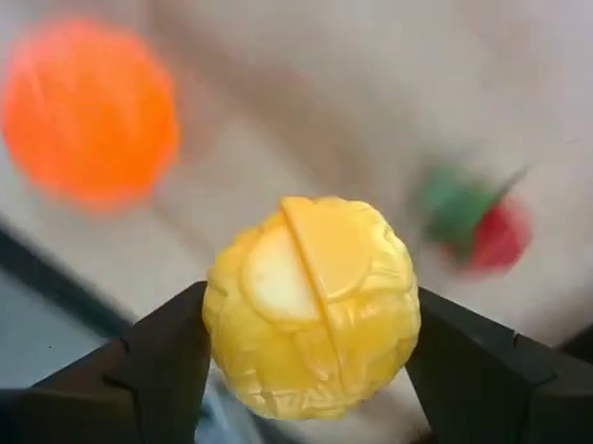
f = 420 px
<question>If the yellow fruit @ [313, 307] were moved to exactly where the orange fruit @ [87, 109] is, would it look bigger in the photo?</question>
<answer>no</answer>
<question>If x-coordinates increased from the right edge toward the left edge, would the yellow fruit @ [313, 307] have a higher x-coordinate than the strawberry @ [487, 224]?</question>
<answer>yes</answer>
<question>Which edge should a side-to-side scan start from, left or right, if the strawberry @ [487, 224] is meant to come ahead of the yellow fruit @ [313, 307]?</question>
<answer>right</answer>
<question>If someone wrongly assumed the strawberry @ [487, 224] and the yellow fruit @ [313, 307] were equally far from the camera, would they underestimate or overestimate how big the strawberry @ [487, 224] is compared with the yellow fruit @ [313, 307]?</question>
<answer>underestimate</answer>
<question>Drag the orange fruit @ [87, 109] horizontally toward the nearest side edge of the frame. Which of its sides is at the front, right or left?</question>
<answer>left</answer>
